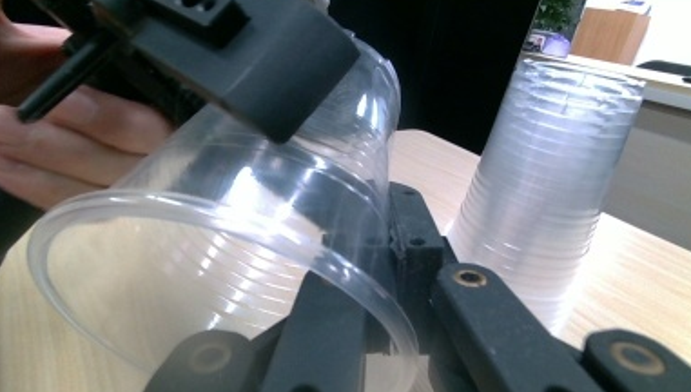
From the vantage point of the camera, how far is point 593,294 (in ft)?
1.10

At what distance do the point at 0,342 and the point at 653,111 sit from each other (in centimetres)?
156.7

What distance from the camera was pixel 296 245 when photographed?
0.07 metres

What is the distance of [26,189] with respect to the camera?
0.13 meters

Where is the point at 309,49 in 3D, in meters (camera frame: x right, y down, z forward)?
(-0.006, -0.025, 0.066)

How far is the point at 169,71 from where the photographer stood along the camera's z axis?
76mm

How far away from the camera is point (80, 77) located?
102mm

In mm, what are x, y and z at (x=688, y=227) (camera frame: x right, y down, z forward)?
(1057, 98, 1208)

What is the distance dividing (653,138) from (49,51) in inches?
60.68

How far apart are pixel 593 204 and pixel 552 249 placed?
0.086 ft

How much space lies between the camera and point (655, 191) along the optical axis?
1.26 metres

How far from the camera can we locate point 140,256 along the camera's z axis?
12.1 cm

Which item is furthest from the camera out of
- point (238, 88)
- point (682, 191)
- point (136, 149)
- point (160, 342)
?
point (682, 191)

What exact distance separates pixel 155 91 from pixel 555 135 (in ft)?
0.50

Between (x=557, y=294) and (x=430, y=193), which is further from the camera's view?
(x=430, y=193)

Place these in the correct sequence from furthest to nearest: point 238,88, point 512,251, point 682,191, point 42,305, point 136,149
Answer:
point 682,191, point 42,305, point 512,251, point 136,149, point 238,88

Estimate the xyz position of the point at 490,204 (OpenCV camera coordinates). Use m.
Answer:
(0.066, 0.004, 0.178)

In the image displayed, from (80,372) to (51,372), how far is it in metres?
0.01

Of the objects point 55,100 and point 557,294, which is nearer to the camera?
point 55,100

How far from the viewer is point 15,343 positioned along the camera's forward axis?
0.23 meters

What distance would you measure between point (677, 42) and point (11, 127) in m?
2.23

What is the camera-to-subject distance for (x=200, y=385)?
49mm
